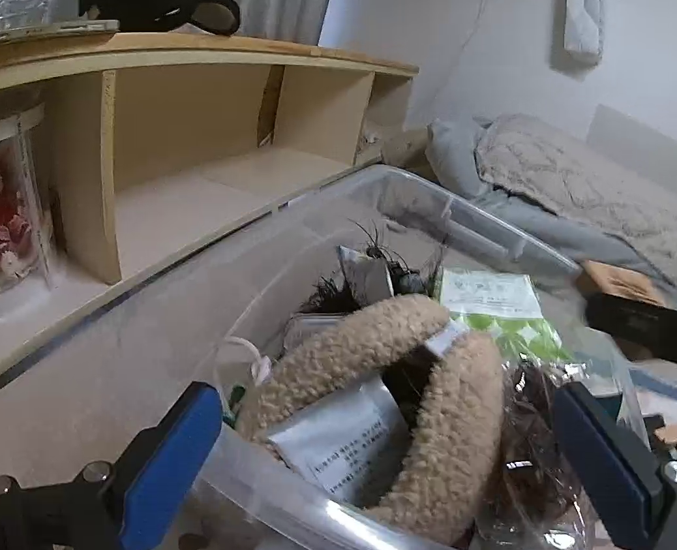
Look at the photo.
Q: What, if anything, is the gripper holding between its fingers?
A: Nothing.
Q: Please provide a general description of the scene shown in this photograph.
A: A clear plastic bin containing assorted items, including a curved fuzzy tan object and several packets, stands beside a light wooden shelf unit with mostly empty compartments. A bed with a pillow and a quilted cover is visible in the background against a pale wall. Two dark gripper fingers with blue pads appear at the lower left and right edges of the image.
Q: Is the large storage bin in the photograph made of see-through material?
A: Yes, the storage bin is made of clear, see-through material.
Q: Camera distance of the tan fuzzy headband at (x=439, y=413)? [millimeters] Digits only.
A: 162
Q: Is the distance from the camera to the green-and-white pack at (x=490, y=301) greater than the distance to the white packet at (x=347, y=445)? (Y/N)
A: Y.
